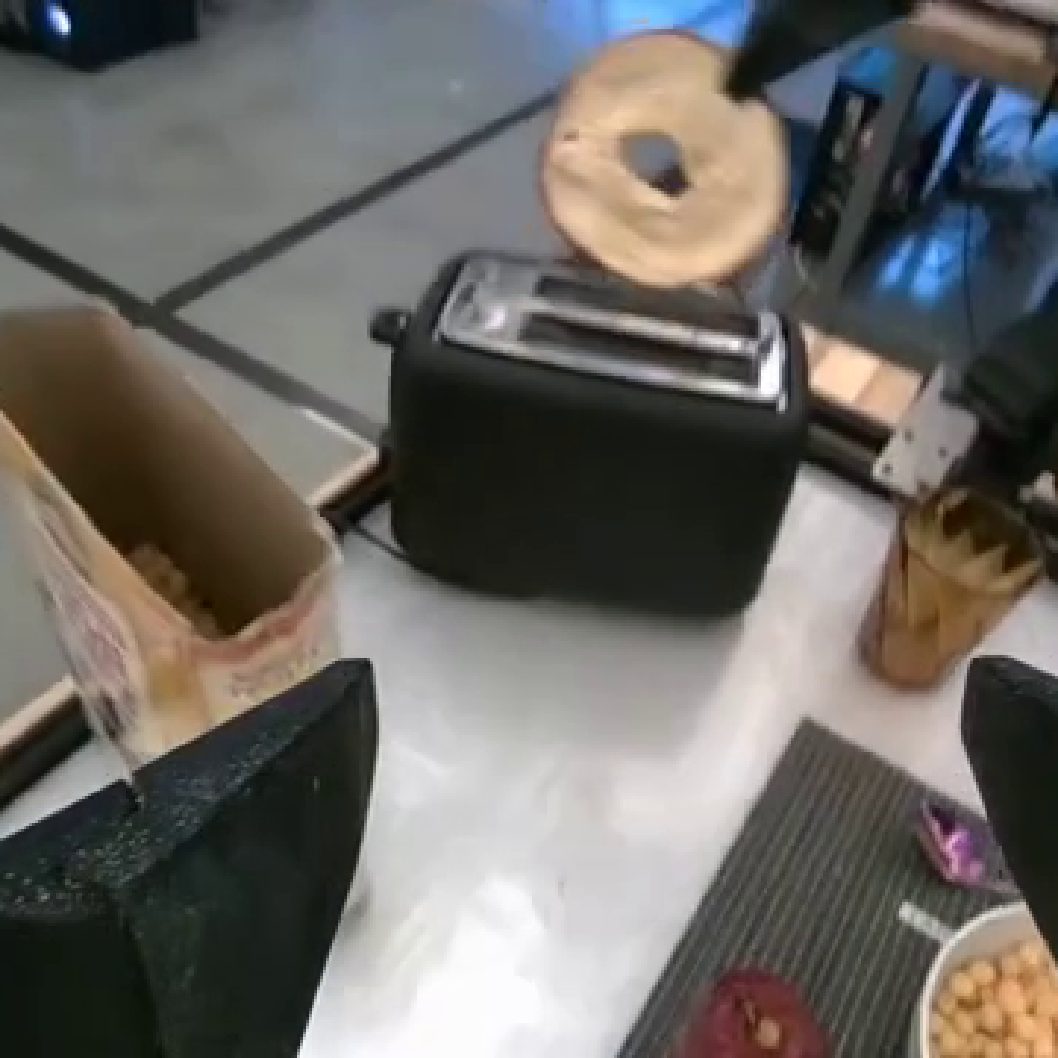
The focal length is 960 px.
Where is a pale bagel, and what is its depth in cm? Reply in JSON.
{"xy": [674, 239], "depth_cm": 43.8}
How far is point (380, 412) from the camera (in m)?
1.867
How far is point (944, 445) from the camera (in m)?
0.771
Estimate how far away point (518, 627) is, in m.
0.618
